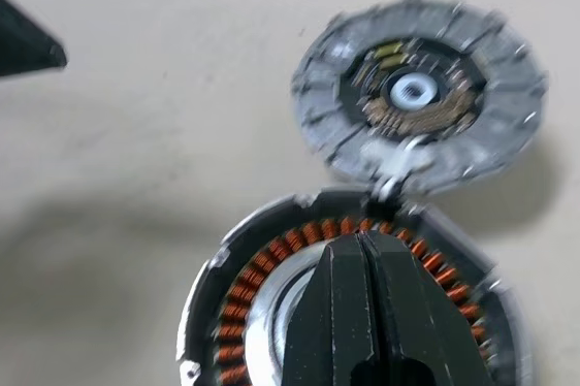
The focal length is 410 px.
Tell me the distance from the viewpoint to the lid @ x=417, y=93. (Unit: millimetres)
153 mm
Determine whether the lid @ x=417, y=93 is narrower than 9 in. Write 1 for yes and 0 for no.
1
